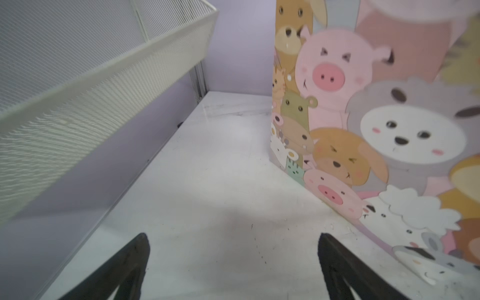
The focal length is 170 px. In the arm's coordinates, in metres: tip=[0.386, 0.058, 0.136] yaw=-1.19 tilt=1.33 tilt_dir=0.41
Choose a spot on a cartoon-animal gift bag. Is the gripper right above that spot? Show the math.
Cartoon-animal gift bag: pixel (375, 126)
Where the gripper would land: (243, 295)
Gap right in the image ≈ 0.104 m
Gap up in the image ≈ 0.062 m
Image right, in the arm's axes = (cos(yaw), sin(yaw)) = (cos(-1.19), sin(-1.19)) = (0.372, -0.928)
Image up, in the arm's axes = (-sin(yaw), cos(yaw)) = (0.928, 0.372)
Move = gap right × image right + gap up × image up = 0.104 × (0.372, -0.928) + 0.062 × (0.928, 0.372) = (0.096, -0.073) m
Target = tip + move = (0.386, 0.058) + (0.096, -0.073) = (0.482, -0.015) m
Length of the move = √(0.096² + (-0.073)²) = 0.121 m
Lined up (within 0.02 m)? 0.121 ≥ 0.02, so no
